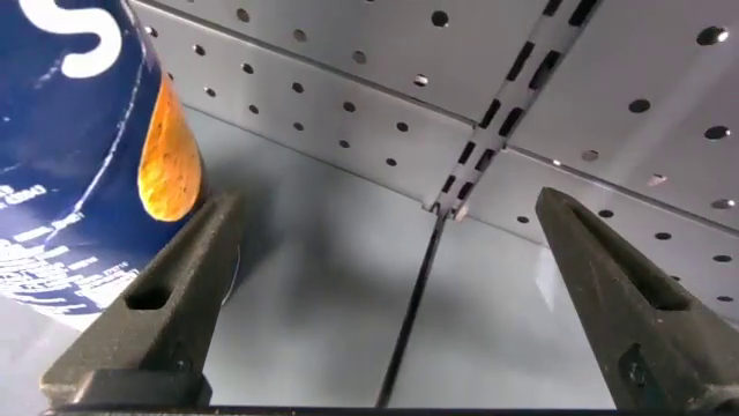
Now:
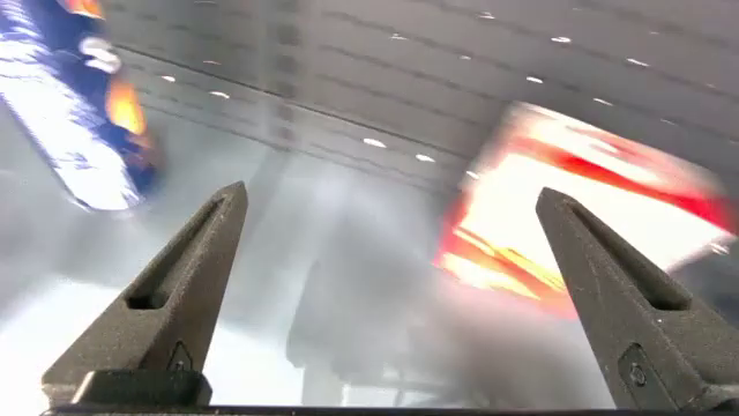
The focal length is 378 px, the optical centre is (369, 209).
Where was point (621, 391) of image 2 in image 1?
on the gripper
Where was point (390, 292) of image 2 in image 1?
out of view
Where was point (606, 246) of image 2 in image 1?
on the gripper
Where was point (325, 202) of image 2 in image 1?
[552, 345]
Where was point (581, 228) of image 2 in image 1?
on the gripper
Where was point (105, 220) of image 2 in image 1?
hidden
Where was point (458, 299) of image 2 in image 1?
out of view
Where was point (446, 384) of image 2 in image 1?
out of view
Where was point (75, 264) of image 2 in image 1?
out of view
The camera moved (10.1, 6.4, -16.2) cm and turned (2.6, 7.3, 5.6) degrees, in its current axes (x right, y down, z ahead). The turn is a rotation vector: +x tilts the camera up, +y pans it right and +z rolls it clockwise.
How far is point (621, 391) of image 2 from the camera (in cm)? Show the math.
Match in image 1: it moves with the camera, so can't triangulate
Depth ≈ 8.2 cm
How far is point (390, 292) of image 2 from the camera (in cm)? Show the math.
Match in image 1: out of view, so can't triangulate
Depth ≈ 29.1 cm
